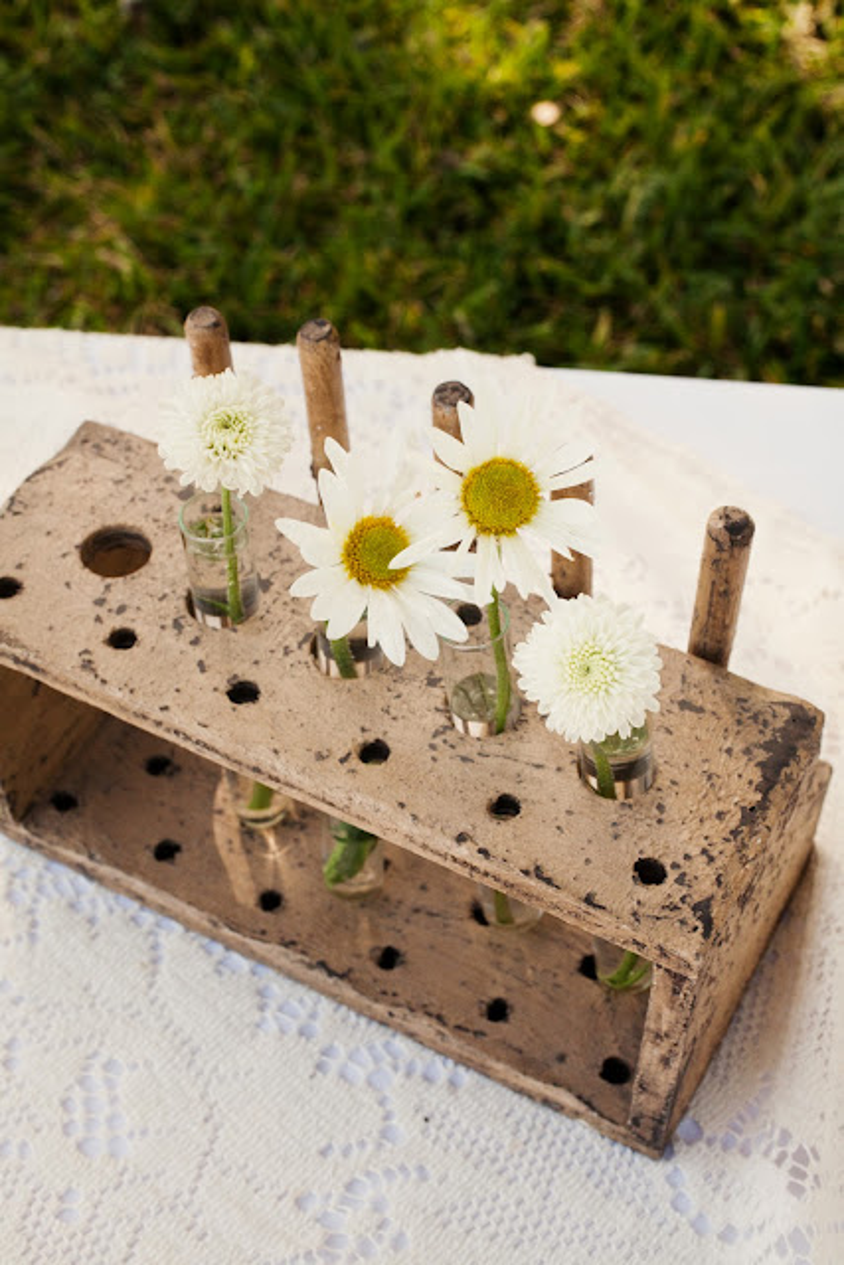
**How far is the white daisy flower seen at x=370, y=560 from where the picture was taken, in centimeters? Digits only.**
72.0

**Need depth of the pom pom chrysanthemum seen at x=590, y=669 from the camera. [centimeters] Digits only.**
69.5

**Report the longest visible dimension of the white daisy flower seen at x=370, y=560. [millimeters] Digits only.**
75

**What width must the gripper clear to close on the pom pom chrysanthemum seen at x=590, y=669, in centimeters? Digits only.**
4.4

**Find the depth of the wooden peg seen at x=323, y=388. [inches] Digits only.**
30.7

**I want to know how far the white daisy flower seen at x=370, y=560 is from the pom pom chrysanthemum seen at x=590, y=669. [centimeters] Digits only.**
7.8

